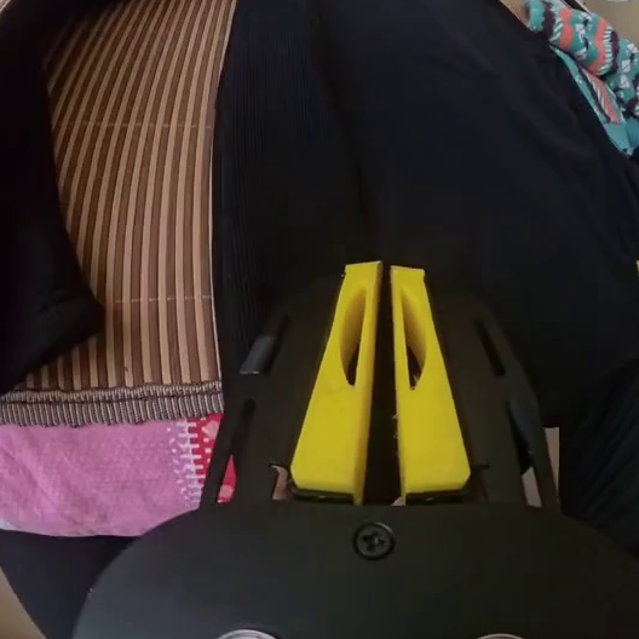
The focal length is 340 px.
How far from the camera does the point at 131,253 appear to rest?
7.34 inches

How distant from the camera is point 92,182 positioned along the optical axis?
0.183 metres

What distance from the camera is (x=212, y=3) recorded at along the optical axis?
0.237 meters

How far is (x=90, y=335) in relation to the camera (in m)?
0.171

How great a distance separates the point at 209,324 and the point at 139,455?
0.274 feet

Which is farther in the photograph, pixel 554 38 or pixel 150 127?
pixel 554 38

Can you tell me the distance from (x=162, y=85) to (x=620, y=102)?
104.6 cm

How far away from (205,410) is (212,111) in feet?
0.660

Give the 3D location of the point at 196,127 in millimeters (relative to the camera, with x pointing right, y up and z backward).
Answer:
(-93, 130, -214)

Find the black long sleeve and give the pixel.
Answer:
(408, 107)

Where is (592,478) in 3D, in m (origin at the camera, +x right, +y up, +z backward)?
(0.454, -0.301, -0.441)

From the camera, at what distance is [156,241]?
19.3 centimetres

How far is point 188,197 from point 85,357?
0.112m

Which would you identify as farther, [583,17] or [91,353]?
[583,17]

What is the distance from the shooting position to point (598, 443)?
46.8cm

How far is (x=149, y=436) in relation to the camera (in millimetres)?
175

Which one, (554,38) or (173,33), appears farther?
(554,38)

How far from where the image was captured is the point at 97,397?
16.7 centimetres
